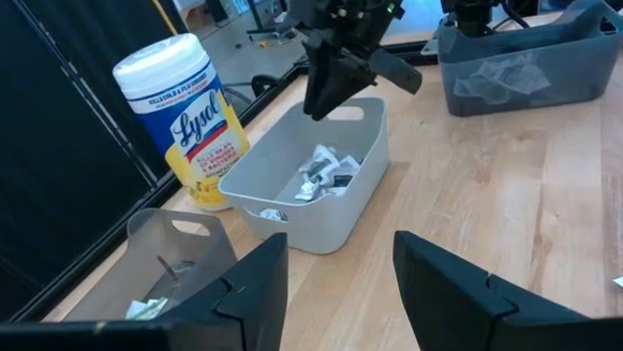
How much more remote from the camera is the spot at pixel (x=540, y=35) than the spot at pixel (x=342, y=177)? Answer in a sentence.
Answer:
How much farther the spot at pixel (x=540, y=35) is than the spot at pixel (x=342, y=177) from the camera: 7.1 cm.
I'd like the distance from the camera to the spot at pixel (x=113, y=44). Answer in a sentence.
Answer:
Judging by eye, the spot at pixel (x=113, y=44) is 215.1 cm from the camera.
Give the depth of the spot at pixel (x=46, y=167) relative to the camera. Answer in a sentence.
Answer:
Looking through the camera, the spot at pixel (x=46, y=167) is about 187.9 cm away.
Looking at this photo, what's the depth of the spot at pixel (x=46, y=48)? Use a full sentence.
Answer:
The distance between the camera and the spot at pixel (x=46, y=48) comes out to 185.7 cm.
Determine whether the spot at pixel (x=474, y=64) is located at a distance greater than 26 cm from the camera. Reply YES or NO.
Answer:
YES.
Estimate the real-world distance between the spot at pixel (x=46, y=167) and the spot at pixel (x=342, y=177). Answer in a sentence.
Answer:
The straight-line distance between the spot at pixel (x=46, y=167) and the spot at pixel (x=342, y=177) is 208.8 cm.
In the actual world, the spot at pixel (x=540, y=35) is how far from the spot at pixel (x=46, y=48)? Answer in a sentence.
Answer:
Measured point to point, the spot at pixel (x=540, y=35) and the spot at pixel (x=46, y=48) are 227.9 cm apart.
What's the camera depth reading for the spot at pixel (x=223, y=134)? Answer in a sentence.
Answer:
The spot at pixel (x=223, y=134) has a depth from the camera of 43.3 cm.
